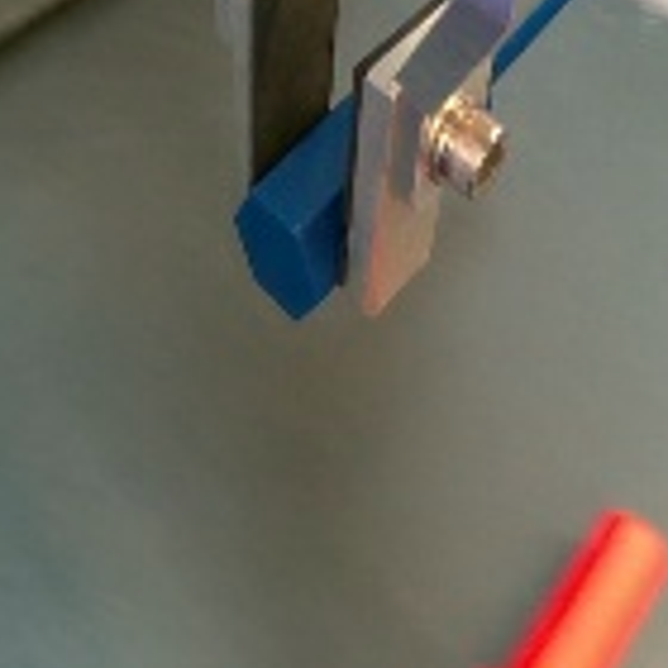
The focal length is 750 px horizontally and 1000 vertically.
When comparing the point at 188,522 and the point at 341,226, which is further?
the point at 188,522

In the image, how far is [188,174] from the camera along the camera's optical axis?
0.233 m

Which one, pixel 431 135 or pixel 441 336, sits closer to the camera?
pixel 431 135

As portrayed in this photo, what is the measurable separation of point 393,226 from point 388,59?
2.3 centimetres

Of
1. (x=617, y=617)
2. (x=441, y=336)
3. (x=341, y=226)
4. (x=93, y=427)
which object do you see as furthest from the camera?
(x=441, y=336)

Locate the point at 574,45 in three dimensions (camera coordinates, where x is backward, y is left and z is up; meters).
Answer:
(-0.279, -0.087, 0.078)

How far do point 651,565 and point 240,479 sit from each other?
99mm

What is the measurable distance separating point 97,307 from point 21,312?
2.1 centimetres

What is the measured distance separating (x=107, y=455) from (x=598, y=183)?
6.62 inches

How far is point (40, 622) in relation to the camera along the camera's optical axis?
0.556 ft

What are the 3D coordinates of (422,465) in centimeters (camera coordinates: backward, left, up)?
(-19.9, -2.3, -2.6)

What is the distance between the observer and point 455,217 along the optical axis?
0.237m

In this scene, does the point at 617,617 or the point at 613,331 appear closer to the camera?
the point at 617,617

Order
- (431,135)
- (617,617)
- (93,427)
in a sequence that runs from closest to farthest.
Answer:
1. (431,135)
2. (617,617)
3. (93,427)

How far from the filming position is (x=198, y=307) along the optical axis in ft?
0.696

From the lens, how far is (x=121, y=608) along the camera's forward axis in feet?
0.568

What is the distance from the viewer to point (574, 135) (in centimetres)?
25.9

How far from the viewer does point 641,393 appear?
0.217m

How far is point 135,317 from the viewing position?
209mm

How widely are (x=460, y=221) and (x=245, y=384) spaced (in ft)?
0.264

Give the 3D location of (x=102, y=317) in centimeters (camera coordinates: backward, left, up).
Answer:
(-20.7, 6.5, 0.3)

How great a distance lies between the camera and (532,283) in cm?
22.9
